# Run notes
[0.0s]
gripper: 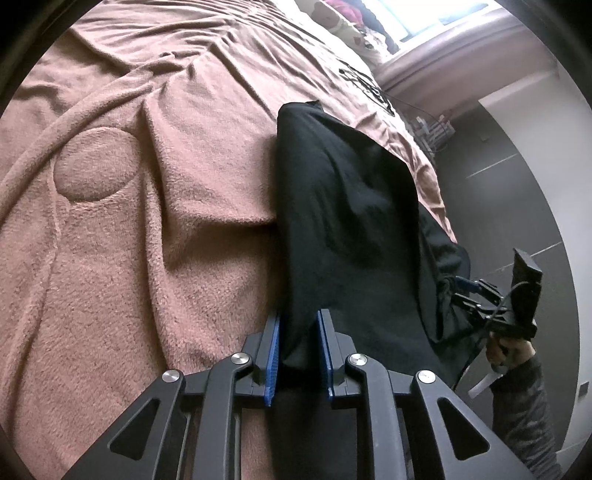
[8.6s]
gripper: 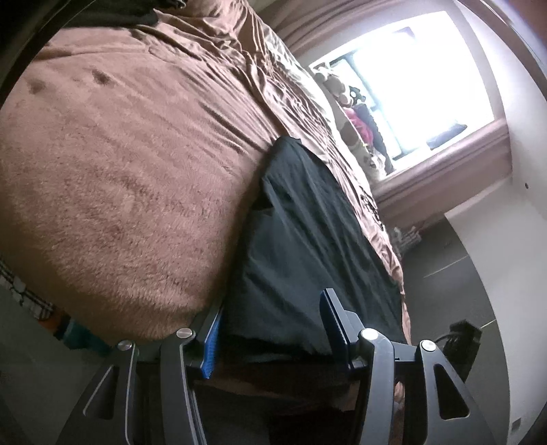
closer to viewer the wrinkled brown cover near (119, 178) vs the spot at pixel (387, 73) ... the wrinkled brown cover near (119, 178)
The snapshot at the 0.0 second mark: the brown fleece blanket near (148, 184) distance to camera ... 9 centimetres
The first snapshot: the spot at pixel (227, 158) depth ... 13 centimetres
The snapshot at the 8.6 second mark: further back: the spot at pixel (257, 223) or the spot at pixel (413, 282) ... the spot at pixel (413, 282)
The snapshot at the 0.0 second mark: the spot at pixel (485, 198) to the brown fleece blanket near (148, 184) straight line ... 175 centimetres
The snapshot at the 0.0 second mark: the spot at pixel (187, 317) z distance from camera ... 9 centimetres
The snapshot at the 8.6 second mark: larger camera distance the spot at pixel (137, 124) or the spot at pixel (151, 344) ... the spot at pixel (137, 124)
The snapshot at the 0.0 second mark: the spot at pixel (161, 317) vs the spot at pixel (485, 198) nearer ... the spot at pixel (161, 317)
